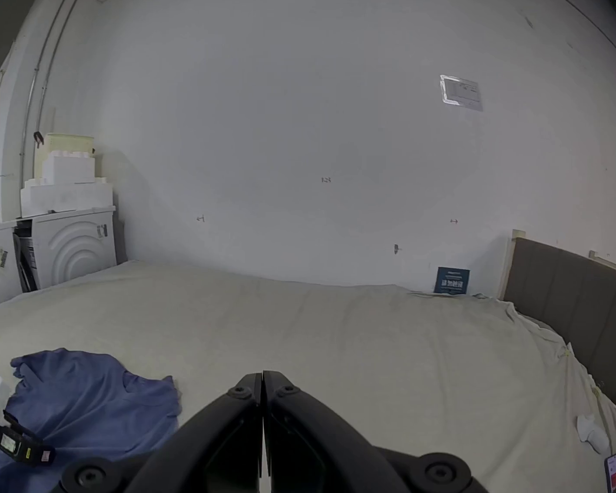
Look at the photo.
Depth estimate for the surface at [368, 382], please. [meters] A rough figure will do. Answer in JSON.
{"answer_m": 0.45}
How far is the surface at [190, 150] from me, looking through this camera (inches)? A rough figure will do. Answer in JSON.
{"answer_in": 46}
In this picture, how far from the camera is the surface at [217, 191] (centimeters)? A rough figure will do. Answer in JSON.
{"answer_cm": 117}
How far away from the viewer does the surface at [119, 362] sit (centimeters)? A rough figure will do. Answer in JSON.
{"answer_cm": 38}
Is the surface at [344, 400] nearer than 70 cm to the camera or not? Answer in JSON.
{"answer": true}
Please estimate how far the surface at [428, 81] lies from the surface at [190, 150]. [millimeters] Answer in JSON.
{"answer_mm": 1255}
